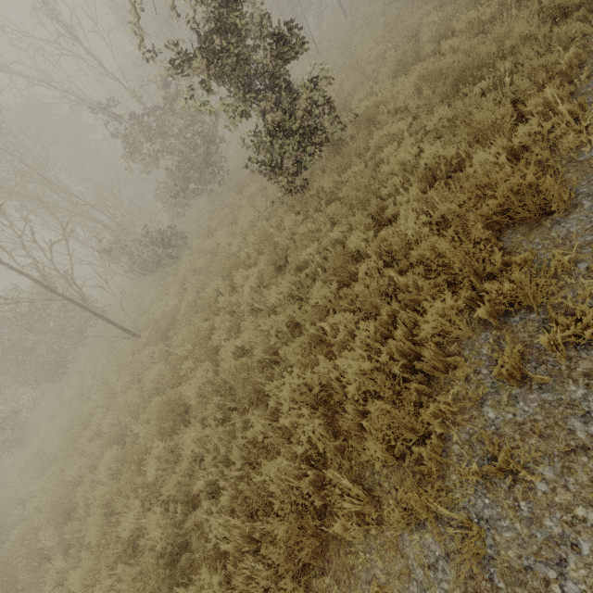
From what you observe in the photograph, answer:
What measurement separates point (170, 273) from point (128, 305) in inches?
130

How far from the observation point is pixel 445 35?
7.50m

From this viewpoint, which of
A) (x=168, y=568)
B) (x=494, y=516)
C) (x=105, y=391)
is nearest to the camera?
(x=494, y=516)

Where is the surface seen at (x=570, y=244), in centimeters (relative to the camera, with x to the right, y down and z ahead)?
(275, -52, 297)

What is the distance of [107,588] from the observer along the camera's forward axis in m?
4.55

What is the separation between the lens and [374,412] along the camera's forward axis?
283 centimetres

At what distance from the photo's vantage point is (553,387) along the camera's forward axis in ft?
8.01

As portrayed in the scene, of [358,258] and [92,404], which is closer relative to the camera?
[358,258]

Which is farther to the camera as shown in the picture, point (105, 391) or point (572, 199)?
point (105, 391)

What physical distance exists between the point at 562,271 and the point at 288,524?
3655mm

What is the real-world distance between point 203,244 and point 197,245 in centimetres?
75

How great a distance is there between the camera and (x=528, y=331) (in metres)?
2.80

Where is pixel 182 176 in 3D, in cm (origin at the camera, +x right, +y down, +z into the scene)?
(-523, -553, 1367)

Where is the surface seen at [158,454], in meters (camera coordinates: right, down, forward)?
(-2.43, 2.79, 5.23)

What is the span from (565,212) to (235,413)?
5311 millimetres

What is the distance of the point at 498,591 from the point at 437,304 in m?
2.20

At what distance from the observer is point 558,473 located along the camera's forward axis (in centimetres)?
216

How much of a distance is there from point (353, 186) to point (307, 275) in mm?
1973

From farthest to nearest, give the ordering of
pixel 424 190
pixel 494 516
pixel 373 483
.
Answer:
1. pixel 424 190
2. pixel 373 483
3. pixel 494 516

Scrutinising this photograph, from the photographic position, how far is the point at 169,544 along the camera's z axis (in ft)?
14.2

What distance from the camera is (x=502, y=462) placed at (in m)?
2.26

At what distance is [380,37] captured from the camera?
11.2 metres

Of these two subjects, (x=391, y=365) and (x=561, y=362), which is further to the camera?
(x=391, y=365)
